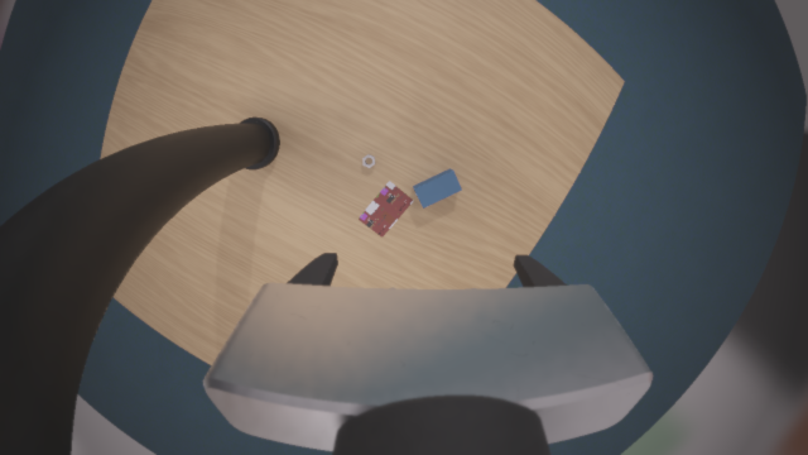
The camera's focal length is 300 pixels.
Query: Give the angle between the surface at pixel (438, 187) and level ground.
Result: Approx. 1°.
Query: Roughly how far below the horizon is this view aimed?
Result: Approx. 71°.
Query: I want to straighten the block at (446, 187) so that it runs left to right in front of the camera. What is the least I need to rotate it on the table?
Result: Approx. 26°.
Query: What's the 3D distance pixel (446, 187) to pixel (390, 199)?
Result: Approx. 9.6 centimetres.
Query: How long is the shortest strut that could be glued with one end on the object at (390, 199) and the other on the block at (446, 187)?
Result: Approx. 0.9 centimetres.
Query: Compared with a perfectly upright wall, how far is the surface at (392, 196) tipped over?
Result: Approx. 90°.
